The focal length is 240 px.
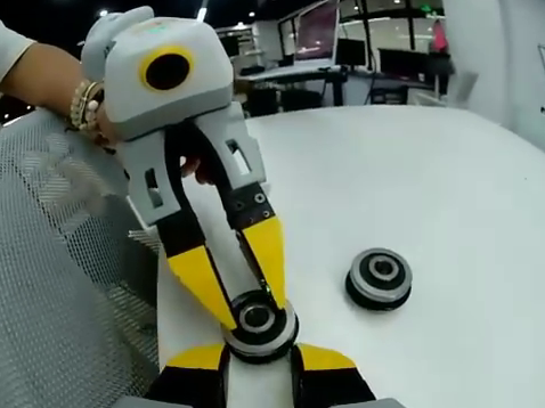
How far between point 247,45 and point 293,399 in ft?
18.490

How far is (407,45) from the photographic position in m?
2.490

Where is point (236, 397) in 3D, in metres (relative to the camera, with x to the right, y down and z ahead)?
(-0.018, 0.101, 0.096)

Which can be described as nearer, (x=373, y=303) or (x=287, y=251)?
(x=373, y=303)

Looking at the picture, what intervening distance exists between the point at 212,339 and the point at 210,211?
0.140 meters

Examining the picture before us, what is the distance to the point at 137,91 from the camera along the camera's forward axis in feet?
0.336

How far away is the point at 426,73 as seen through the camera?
175.4cm

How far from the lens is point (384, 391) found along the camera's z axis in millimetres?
89

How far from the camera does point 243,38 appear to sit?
171.86 inches

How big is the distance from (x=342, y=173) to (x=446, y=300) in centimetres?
19.1

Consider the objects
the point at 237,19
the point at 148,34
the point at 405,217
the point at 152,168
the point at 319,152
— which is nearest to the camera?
the point at 148,34

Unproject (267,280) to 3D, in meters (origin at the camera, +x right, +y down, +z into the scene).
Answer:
(-0.002, 0.039, 0.118)

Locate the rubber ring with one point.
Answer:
(260, 353)

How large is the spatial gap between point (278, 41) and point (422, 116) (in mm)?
5175

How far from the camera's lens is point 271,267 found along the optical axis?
0.120 m

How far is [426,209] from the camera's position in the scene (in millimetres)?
214

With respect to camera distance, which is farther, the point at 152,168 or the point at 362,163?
the point at 362,163

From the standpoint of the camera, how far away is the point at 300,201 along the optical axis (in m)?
0.242
